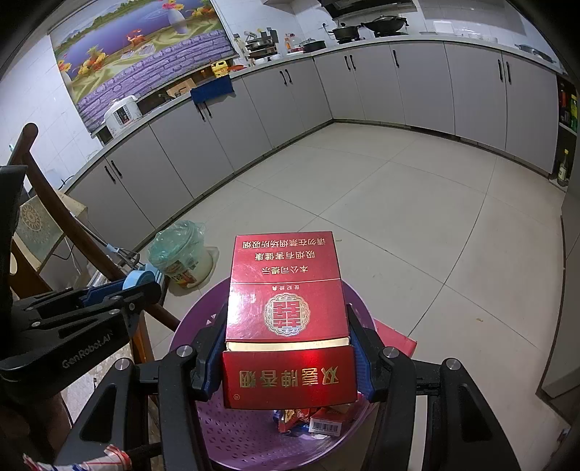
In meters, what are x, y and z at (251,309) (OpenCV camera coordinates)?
(-0.016, 0.028, 0.100)

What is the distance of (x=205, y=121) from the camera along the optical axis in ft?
4.179

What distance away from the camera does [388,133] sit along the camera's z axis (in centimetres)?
138.3

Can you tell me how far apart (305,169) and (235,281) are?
133.3cm

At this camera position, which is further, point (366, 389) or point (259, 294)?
point (259, 294)

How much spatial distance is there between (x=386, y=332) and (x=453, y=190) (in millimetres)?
828

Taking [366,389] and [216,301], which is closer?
[366,389]

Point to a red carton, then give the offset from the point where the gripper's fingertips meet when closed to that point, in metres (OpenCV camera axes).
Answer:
[286,312], offset (-0.001, -0.008, -0.029)

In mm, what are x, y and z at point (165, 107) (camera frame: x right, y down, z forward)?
(-776, -917, 1067)

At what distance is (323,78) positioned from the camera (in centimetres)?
152.9

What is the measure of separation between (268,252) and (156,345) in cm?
92.2

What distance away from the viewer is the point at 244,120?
56.20 inches

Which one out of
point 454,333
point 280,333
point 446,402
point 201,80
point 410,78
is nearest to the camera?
point 446,402

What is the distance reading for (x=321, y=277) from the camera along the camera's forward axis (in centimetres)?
11.1

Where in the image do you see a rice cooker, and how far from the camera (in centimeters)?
(121,114), 99.0 centimeters

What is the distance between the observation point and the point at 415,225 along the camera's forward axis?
0.740 meters

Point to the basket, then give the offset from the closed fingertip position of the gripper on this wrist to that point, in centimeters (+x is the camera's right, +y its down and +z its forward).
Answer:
[231,434], offset (-6.1, 17.0, 5.1)

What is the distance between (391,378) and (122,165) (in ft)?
5.240

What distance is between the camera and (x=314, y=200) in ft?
3.465

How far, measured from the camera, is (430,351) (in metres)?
0.441

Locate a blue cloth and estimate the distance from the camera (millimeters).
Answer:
(212,91), 1173 millimeters
